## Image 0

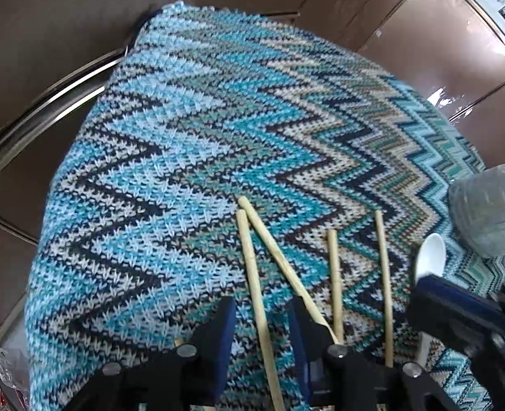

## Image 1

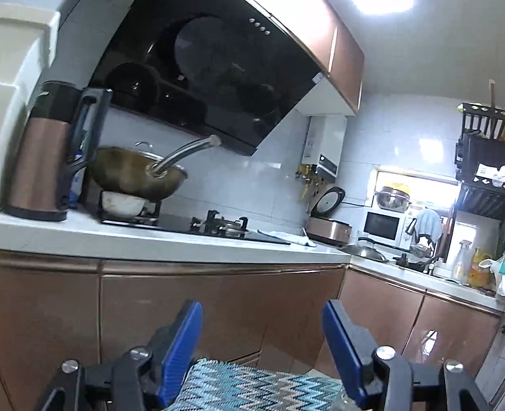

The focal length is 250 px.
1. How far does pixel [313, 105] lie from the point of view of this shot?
1.503 meters
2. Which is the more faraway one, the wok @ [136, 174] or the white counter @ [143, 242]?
the wok
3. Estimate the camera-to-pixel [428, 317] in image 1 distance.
0.883 meters
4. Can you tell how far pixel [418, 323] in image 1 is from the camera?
0.909 meters
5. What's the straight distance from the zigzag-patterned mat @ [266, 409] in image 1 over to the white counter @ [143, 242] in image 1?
0.465 meters
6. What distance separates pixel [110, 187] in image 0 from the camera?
0.126 meters
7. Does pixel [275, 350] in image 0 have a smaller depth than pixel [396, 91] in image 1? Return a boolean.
true
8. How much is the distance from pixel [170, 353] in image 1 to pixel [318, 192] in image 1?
1.854 meters
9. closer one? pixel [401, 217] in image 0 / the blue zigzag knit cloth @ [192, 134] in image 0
the blue zigzag knit cloth @ [192, 134] in image 0
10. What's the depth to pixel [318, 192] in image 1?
1.849 meters
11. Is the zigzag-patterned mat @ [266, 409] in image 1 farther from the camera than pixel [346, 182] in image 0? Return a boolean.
true
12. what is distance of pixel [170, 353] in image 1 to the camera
0.077 meters
